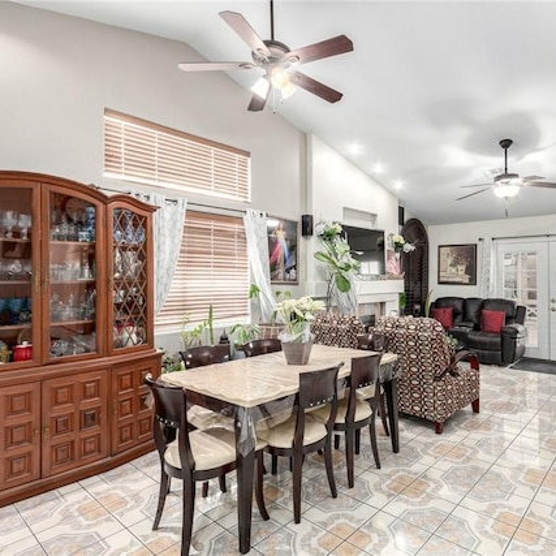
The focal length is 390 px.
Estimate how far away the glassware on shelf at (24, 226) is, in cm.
272.3
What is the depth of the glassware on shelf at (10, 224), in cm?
268.6
